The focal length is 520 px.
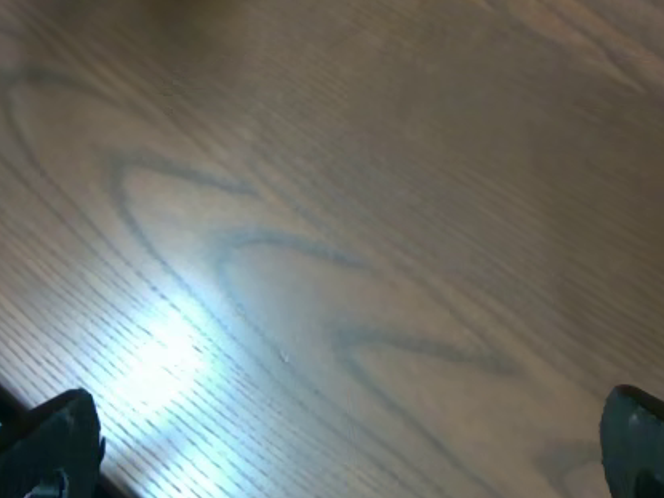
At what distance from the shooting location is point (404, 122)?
32.3cm

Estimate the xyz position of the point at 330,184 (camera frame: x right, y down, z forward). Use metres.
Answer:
(-0.001, -0.040, 0.327)

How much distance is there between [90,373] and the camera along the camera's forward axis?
342 millimetres

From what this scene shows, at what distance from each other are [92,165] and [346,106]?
0.586ft

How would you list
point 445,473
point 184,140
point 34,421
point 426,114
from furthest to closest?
point 184,140
point 426,114
point 445,473
point 34,421

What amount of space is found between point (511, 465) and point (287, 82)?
0.885 feet

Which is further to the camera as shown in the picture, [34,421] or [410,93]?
[410,93]

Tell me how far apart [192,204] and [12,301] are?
14.3 cm

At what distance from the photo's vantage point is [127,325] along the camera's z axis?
34.1 cm

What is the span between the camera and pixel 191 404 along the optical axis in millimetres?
329

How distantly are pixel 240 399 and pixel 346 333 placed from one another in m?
0.077

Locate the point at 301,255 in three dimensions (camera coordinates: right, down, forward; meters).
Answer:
(-0.019, 0.004, 0.326)

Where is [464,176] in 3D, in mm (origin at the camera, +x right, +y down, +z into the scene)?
(81, -44, 314)

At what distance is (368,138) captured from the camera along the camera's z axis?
1.069ft

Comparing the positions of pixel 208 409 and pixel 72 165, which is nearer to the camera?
pixel 208 409

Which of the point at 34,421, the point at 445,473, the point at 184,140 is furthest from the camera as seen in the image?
the point at 184,140

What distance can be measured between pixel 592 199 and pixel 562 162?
0.091 ft

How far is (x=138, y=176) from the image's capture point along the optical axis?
35.0cm

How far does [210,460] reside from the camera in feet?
1.059

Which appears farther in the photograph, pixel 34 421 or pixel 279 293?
pixel 279 293

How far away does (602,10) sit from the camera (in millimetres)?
309

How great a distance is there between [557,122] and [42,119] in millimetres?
346

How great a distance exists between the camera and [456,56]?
322 millimetres
